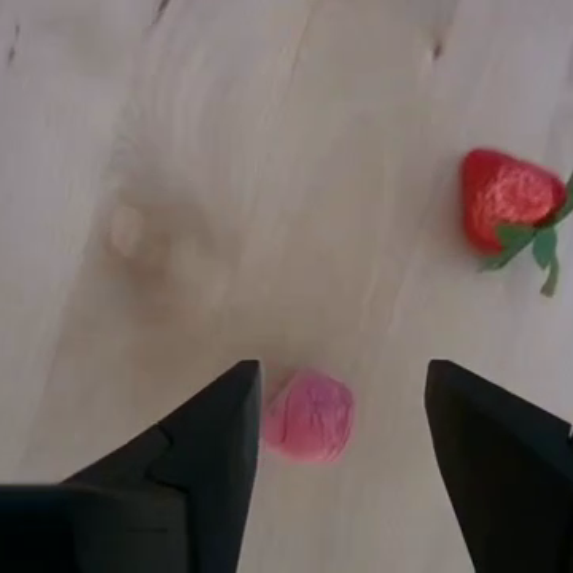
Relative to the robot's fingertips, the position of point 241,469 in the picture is lower.
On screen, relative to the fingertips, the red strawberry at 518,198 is higher.
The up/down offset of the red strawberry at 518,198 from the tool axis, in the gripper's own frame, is 2.9 centimetres up.
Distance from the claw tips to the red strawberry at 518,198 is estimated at 8.8 centimetres.
